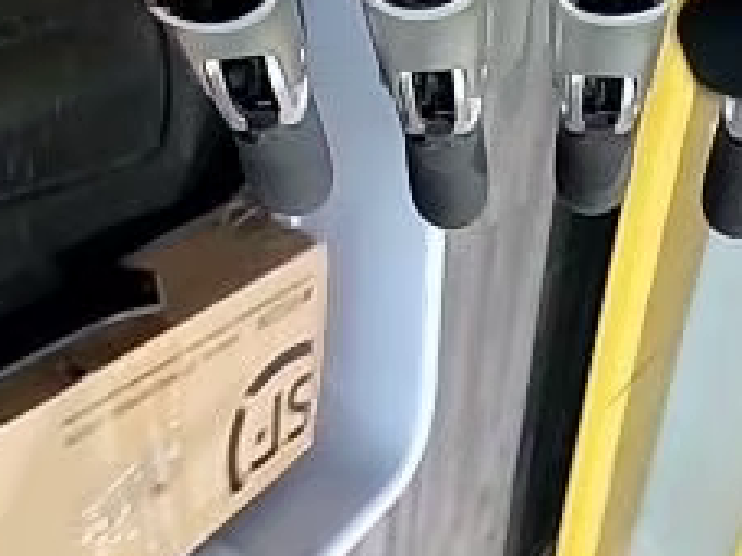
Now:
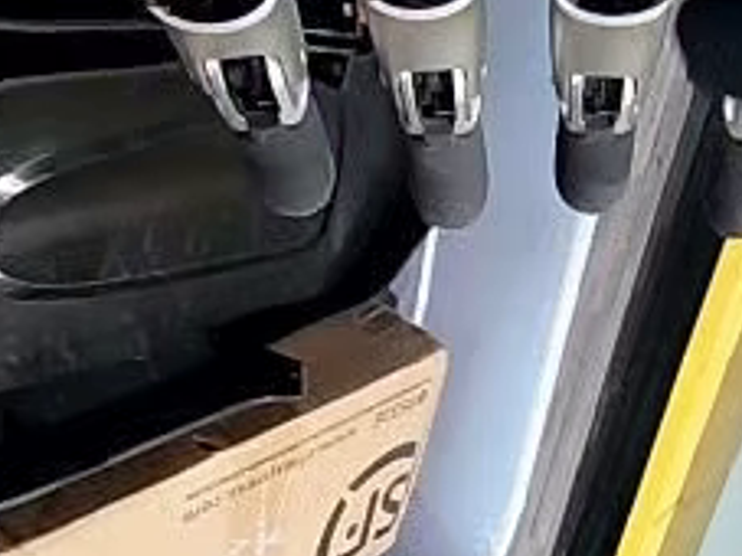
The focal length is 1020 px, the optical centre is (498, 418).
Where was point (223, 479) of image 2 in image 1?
[101, 399]
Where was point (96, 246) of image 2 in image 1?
out of view
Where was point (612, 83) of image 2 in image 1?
on the gripper
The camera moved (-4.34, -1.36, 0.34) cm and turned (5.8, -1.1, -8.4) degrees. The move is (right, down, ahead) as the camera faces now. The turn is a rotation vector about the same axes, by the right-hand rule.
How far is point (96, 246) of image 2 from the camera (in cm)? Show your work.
In image 1: out of view, so can't triangulate
Depth ≈ 36.3 cm
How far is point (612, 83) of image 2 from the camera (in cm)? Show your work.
In image 1: it moves with the camera, so can't triangulate
Depth ≈ 15.3 cm
